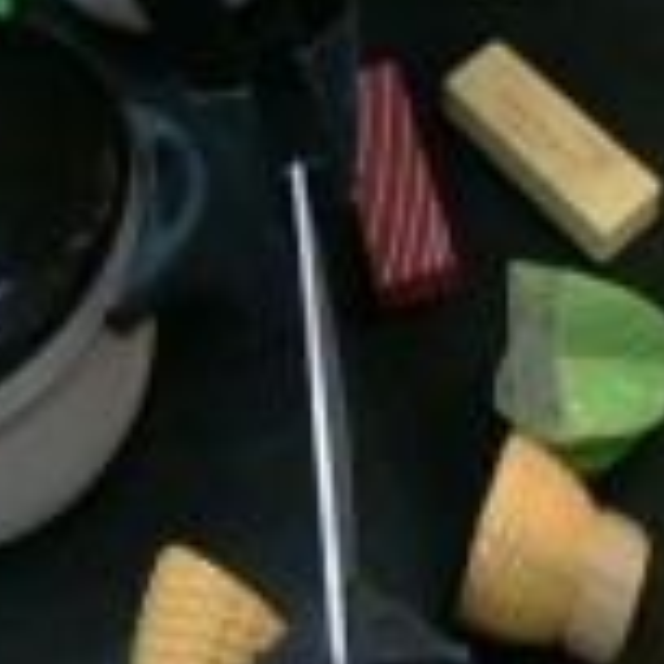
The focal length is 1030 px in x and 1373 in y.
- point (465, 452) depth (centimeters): 29
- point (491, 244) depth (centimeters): 33
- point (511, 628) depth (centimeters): 24
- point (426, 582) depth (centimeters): 27
